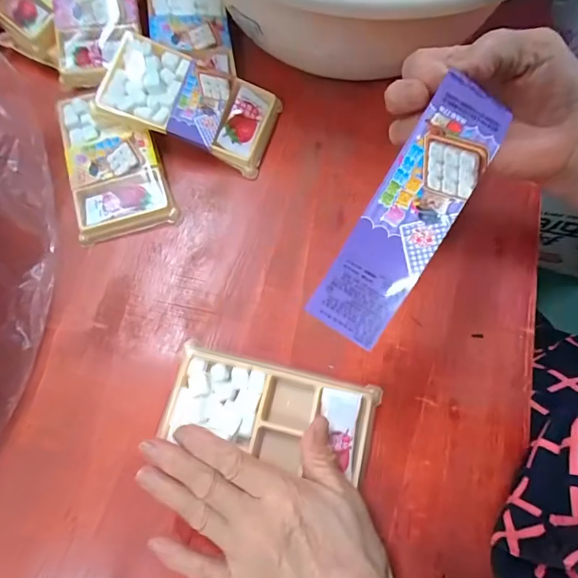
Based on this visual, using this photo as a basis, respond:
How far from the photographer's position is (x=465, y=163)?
18.6cm

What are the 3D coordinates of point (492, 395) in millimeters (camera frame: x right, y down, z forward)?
(137, 72, 277)

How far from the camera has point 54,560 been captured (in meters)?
0.247

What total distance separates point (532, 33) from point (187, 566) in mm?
337

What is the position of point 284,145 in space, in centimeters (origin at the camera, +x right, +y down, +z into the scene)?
(-0.4, -12.3, 35.0)

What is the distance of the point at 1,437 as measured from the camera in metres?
0.270

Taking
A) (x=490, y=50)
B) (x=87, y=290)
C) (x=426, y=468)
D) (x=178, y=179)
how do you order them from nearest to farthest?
1. (x=490, y=50)
2. (x=426, y=468)
3. (x=87, y=290)
4. (x=178, y=179)

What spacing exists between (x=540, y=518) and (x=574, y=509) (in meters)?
0.023

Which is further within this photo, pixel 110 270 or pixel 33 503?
pixel 110 270

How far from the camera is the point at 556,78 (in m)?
0.212

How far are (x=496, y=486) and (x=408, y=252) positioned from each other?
17.7 cm

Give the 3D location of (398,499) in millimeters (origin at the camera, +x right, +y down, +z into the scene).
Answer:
(70, 134, 260)

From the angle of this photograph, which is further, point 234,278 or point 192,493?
point 234,278

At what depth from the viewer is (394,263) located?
0.191 meters

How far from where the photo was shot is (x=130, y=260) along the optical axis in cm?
31.5

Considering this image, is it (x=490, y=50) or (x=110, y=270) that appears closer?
(x=490, y=50)

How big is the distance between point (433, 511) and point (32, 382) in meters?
0.280

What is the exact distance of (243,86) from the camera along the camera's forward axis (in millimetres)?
346

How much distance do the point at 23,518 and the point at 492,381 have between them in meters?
0.315

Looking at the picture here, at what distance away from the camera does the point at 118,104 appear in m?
0.322

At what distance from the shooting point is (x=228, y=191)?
0.335 metres

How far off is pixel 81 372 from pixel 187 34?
0.989 feet

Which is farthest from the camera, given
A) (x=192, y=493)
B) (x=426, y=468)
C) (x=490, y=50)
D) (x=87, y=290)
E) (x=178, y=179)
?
(x=178, y=179)
